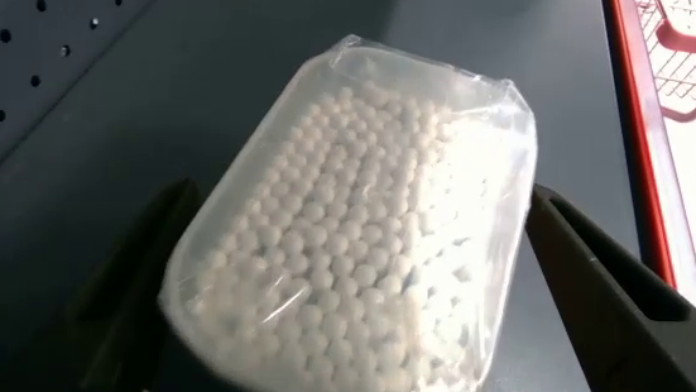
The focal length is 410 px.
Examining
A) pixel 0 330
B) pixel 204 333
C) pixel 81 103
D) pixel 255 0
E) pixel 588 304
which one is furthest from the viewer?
pixel 255 0

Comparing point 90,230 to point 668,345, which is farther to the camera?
point 90,230

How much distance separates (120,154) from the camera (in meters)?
0.175

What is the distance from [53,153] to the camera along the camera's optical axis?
0.571ft

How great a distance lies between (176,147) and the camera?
17.7 centimetres

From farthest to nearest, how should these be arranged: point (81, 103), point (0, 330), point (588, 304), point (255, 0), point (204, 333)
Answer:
point (255, 0), point (81, 103), point (0, 330), point (588, 304), point (204, 333)

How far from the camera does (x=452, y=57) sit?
0.696ft

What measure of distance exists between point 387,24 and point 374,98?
5.55 inches

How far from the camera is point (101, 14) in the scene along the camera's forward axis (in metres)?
0.202

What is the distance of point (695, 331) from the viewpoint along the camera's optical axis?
0.273 ft

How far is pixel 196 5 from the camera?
0.233 meters

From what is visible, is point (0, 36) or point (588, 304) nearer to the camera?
point (588, 304)

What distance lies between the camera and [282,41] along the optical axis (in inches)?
8.47

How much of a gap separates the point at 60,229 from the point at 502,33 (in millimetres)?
230

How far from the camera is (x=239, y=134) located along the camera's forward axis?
18.2 cm

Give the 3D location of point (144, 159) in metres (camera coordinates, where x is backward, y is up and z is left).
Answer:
(-0.174, 0.015, 0.087)

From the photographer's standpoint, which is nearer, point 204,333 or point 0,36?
point 204,333

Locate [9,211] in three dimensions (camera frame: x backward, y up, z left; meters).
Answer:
(-0.161, -0.006, 0.136)

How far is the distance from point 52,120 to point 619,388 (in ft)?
0.740

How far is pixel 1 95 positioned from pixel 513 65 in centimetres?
23.4

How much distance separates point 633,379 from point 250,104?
16.7cm

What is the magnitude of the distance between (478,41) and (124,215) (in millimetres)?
189

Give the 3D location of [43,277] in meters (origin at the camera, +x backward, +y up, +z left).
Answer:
(-0.150, -0.031, 0.115)
